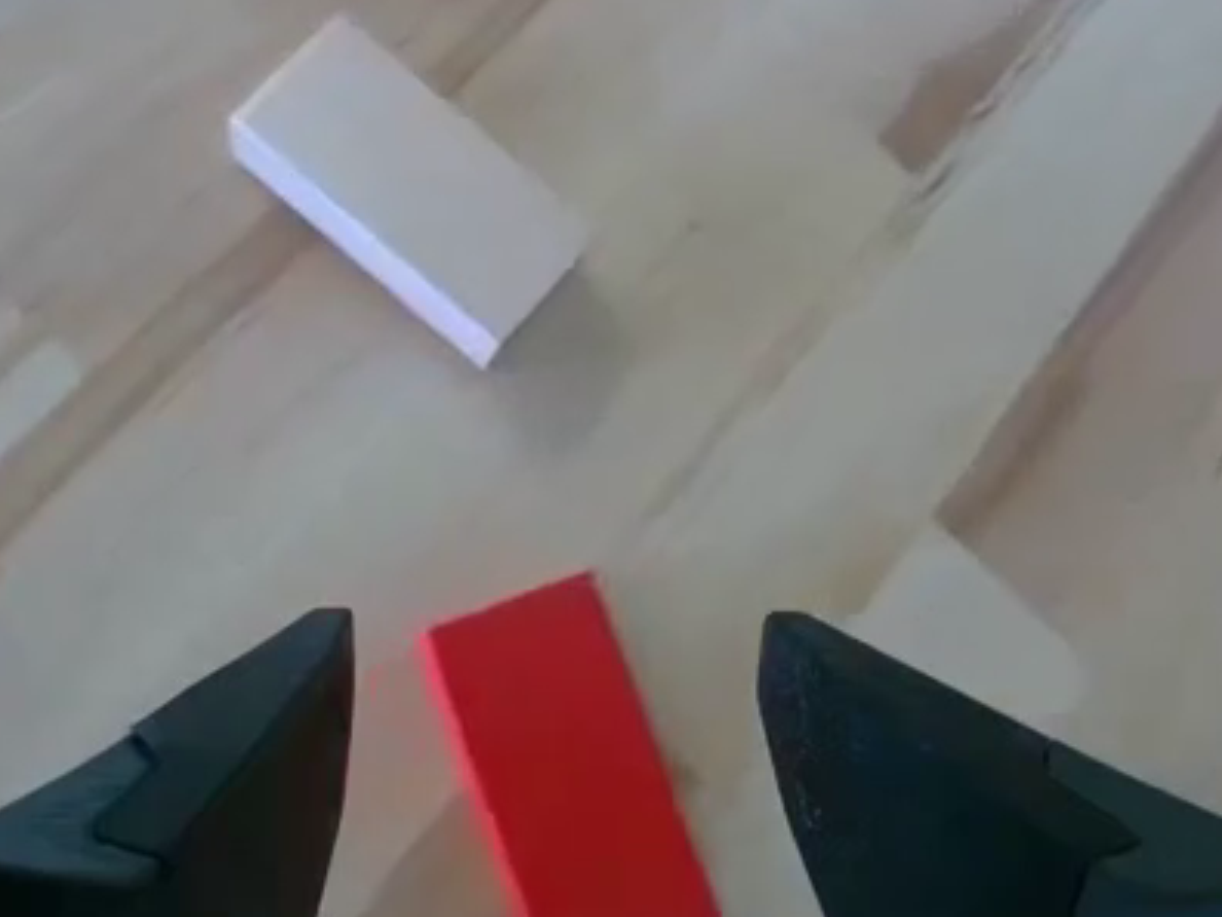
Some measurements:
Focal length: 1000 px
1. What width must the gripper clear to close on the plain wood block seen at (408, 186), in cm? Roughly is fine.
3
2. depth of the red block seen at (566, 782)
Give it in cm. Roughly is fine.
16
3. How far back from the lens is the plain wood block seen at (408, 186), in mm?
174
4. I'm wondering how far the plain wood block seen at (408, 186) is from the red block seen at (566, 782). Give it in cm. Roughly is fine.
10
